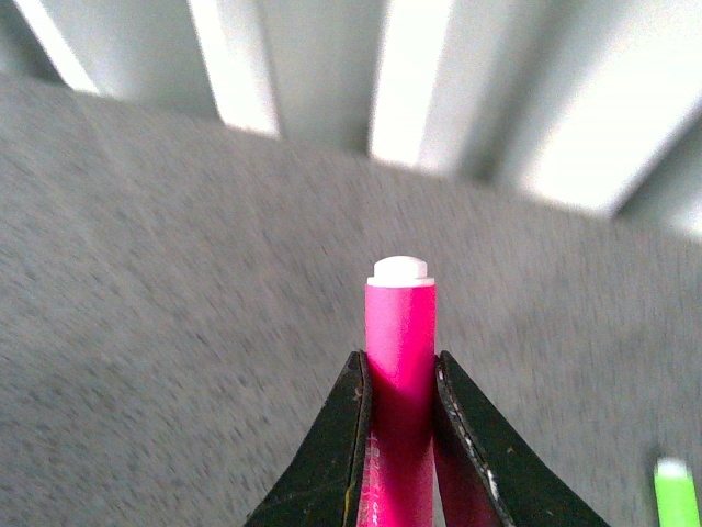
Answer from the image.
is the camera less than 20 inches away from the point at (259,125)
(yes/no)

Yes.

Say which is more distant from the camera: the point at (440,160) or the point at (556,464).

point at (440,160)

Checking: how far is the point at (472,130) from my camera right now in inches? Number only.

12.3

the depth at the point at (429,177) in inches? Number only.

11.8

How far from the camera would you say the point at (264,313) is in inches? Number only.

9.7

